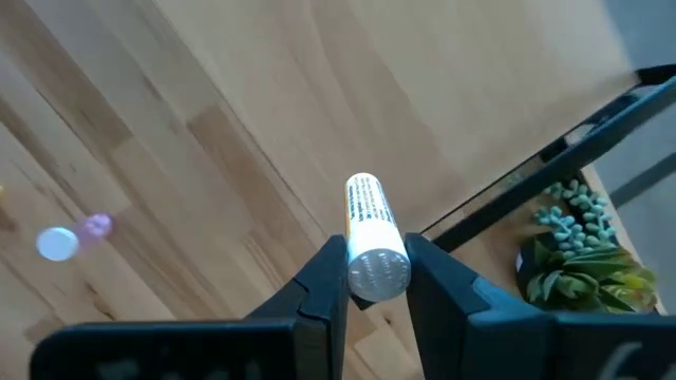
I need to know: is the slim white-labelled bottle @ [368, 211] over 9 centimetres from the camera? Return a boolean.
True

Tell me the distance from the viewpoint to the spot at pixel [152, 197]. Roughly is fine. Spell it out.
Thirty-three centimetres

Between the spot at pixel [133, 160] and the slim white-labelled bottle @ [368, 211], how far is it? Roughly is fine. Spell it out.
Thirty centimetres

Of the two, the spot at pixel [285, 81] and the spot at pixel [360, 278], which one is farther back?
The spot at pixel [285, 81]

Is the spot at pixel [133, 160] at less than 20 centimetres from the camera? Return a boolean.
False

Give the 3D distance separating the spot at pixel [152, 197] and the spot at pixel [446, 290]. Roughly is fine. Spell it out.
Thirty-three centimetres

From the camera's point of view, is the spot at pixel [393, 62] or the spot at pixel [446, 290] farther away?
The spot at pixel [393, 62]

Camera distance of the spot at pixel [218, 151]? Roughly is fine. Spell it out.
Thirty-three centimetres

